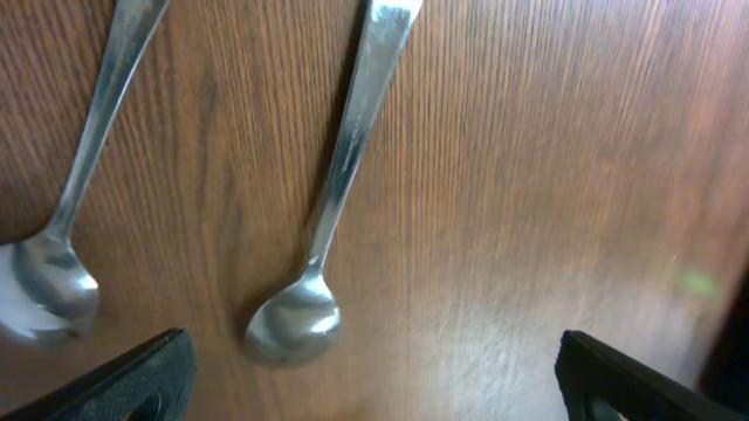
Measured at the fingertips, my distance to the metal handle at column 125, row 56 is 12 cm.
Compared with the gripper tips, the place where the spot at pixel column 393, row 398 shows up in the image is lower.
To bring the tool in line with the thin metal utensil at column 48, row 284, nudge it left.
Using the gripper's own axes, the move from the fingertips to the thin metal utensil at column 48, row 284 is 13 cm left, 2 cm down and 5 cm forward.
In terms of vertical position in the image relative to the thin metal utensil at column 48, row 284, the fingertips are further down.
